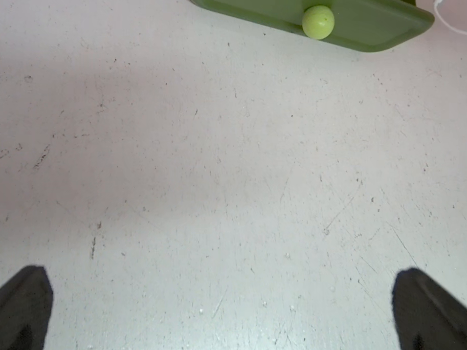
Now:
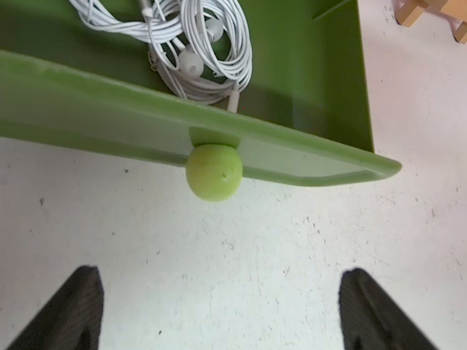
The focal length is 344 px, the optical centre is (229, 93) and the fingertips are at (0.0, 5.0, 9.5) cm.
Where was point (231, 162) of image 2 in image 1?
[327, 14]
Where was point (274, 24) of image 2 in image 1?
out of view
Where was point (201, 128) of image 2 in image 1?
out of view
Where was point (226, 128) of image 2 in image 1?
out of view
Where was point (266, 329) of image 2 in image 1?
[350, 130]
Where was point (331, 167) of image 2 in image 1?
[388, 29]
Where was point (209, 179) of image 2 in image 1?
[314, 23]
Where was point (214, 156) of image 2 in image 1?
[317, 10]
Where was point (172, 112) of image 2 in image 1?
out of view
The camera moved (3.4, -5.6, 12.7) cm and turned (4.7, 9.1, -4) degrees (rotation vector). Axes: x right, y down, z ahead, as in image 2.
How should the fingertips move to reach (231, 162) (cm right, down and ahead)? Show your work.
Same point in image 1: (327, 14)
Lens distortion: small, but non-square pixels can throw off triangulation
Depth ≈ 13.8 cm
Right of the camera ≈ 0.1 cm
Down from the camera ≈ 2.6 cm
From the fingertips = (right, down, depth) − fingertips = (0.1, 2.6, 13.8) − (0.0, 5.0, 9.5) = (0.1, -2.4, 4.3) cm
Between the fingers? no
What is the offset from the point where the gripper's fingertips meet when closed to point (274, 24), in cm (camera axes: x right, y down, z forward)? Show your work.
Same point in image 1: out of view, so can't triangulate
Depth ≈ 24.5 cm
Right of the camera ≈ 3.2 cm
Down from the camera ≈ -4.6 cm
From the fingertips = (right, down, depth) − fingertips = (3.2, -4.6, 24.5) − (0.0, 5.0, 9.5) = (3.2, -9.6, 15.0) cm
Between the fingers? no
